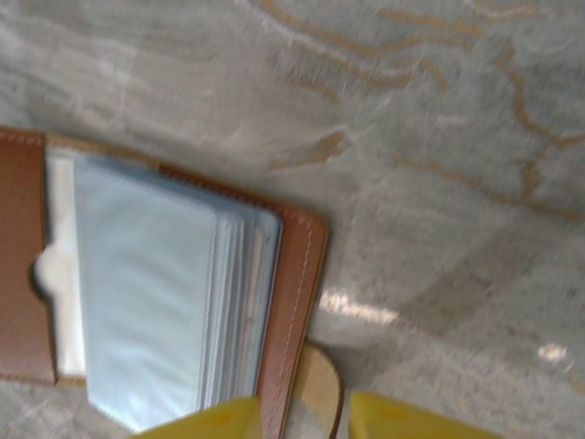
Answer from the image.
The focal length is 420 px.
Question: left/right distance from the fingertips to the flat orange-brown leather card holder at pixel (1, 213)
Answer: 4.1 in to the left

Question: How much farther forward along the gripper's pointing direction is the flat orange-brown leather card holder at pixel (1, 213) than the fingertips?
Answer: 2.6 in

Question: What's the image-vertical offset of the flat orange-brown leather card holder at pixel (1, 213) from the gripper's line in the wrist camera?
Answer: 1.0 in up

